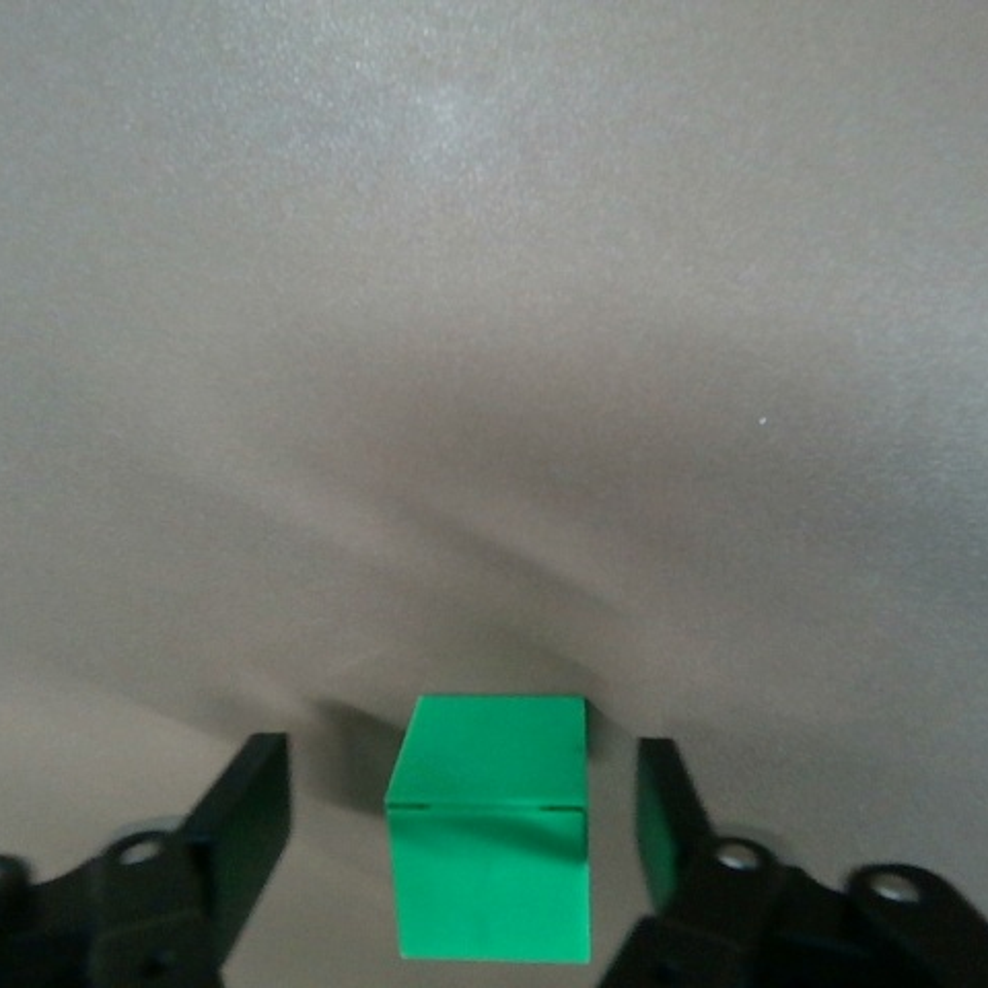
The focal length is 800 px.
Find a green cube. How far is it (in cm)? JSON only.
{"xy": [490, 783], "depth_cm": 13.3}
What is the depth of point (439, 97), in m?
0.12
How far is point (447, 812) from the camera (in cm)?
12.9
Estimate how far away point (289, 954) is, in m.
0.17
